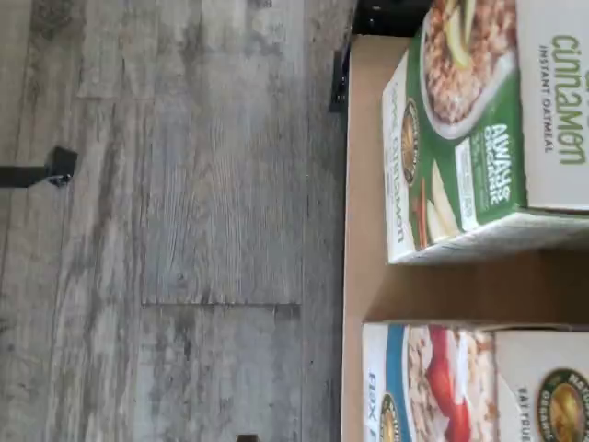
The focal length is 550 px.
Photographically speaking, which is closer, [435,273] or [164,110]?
[435,273]

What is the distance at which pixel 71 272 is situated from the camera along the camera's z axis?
0.464 m

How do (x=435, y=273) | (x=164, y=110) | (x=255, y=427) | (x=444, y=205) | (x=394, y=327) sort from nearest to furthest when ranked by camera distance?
(x=444, y=205), (x=394, y=327), (x=435, y=273), (x=255, y=427), (x=164, y=110)

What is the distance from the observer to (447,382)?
8.62 inches

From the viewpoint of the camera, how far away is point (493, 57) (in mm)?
210

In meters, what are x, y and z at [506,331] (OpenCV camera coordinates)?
(0.068, 0.033, 0.186)

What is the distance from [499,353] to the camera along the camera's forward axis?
7.22 inches

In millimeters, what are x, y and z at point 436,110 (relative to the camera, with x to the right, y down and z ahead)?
(65, -59, 270)

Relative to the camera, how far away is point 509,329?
187mm

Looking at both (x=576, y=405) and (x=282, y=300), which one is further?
(x=282, y=300)

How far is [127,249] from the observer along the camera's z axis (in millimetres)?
467

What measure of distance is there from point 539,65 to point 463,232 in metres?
0.075

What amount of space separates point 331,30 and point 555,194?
36.2cm

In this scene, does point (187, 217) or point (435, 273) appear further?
point (187, 217)

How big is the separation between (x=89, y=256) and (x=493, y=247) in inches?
13.11

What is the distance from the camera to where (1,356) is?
45.1 cm

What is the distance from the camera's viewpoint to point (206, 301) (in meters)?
0.462

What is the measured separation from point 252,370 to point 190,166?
0.595ft

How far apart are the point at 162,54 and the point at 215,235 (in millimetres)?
171

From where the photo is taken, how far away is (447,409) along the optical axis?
0.721 feet

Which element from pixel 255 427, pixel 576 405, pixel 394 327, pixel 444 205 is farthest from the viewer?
pixel 255 427

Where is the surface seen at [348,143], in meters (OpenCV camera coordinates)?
(0.034, -0.065, 0.407)

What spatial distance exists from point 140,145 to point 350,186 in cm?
19.8
